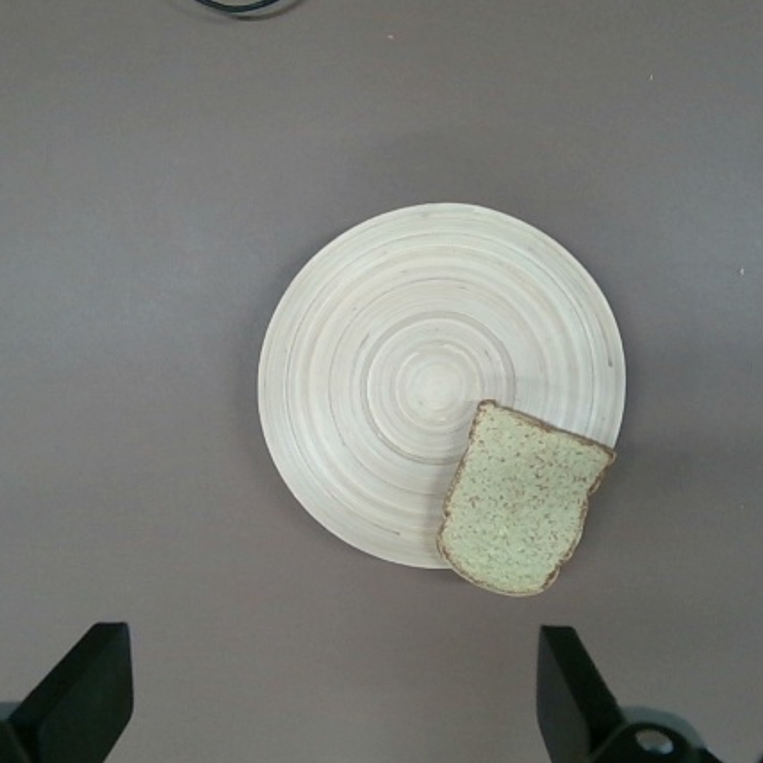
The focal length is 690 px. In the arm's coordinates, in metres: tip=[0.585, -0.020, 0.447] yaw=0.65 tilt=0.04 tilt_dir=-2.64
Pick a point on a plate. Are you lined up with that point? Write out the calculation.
Plate: at (409, 352)
Spot straight below the gripper: (387, 434)
Gap right in the picture ≈ 0.021 m
Gap up in the picture ≈ 0.072 m
Picture right, in the arm's axes = (cos(yaw), sin(yaw)) = (cos(0.65), sin(0.65)) = (0.796, 0.605)
Picture up, in the arm's axes = (-sin(yaw), cos(yaw)) = (-0.605, 0.796)
Move = gap right · picture right + gap up · picture up = 0.021 · (0.796, 0.605) + 0.072 · (-0.605, 0.796) = (-0.027, 0.070) m
Goal = tip + move = (0.585, -0.020) + (-0.027, 0.070) = (0.558, 0.050) m
Length of the move = √((-0.027)² + 0.070²) = 0.075 m
Lined up (within 0.02 m)? 0.075 ≥ 0.02, so no
